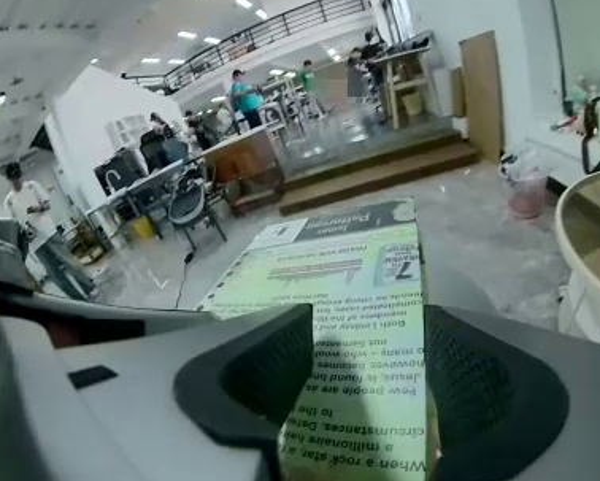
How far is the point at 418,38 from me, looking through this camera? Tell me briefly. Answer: Looks like 1.7 meters.
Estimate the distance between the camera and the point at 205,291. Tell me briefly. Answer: Close to 1.7 meters.
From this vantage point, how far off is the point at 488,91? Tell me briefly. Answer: It's 1.2 meters away.
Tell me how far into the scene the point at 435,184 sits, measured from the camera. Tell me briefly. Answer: That's 1.5 meters.
